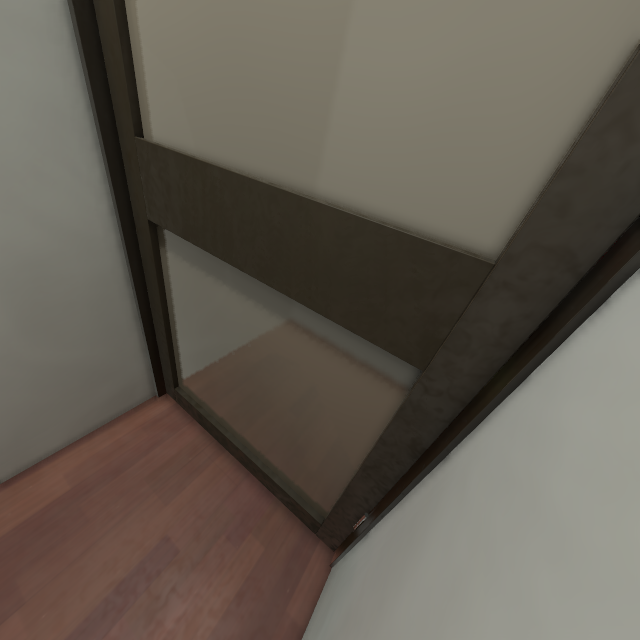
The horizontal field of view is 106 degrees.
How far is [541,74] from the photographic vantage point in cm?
21.8

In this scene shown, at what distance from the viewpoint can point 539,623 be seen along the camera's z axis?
0.421ft

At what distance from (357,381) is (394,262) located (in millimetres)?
248

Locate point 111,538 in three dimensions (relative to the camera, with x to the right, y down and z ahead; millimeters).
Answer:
(-596, 624, 681)

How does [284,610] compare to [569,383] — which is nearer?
[569,383]

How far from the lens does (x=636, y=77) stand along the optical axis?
183 mm

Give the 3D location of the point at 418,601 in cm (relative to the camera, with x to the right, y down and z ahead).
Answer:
(9.9, 28.2, 23.8)

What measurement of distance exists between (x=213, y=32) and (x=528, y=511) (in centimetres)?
69.2

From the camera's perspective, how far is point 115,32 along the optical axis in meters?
0.449

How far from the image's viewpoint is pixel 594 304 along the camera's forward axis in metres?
0.217

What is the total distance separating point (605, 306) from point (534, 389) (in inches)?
3.75

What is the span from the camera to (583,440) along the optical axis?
161 millimetres

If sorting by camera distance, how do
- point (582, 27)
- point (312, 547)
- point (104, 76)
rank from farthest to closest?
point (312, 547), point (104, 76), point (582, 27)

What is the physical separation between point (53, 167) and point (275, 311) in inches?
22.70

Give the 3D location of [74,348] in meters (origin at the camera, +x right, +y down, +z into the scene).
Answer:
(-0.735, 0.085, 0.713)

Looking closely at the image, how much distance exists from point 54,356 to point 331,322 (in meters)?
0.820

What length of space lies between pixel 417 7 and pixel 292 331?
0.469m

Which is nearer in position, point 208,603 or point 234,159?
point 234,159

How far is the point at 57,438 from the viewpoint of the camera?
0.794 meters

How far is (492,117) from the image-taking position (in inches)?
9.63

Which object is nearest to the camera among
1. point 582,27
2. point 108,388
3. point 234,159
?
point 582,27

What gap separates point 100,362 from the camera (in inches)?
31.27

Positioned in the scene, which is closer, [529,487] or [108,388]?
[529,487]
